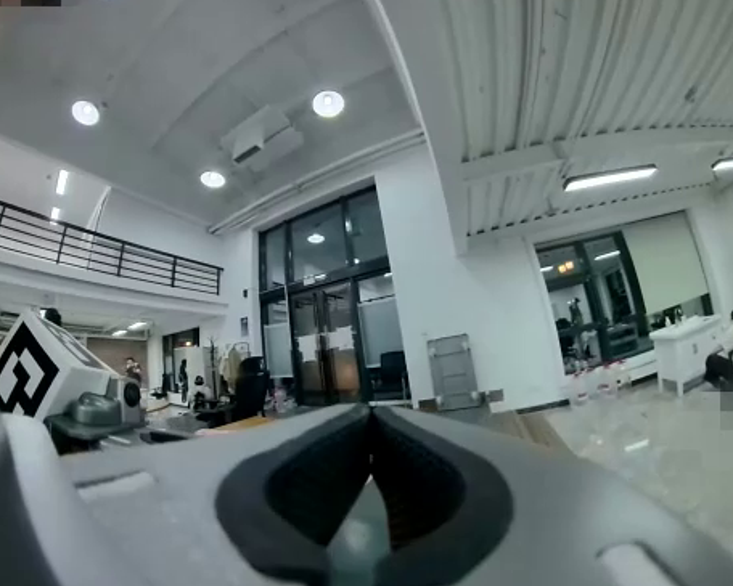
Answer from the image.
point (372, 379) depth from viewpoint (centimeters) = 446.7
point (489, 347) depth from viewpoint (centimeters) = 341.2
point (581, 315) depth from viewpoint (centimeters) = 317.4
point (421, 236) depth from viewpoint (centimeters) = 409.8
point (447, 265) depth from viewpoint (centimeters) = 385.2
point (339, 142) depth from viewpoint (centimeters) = 483.3
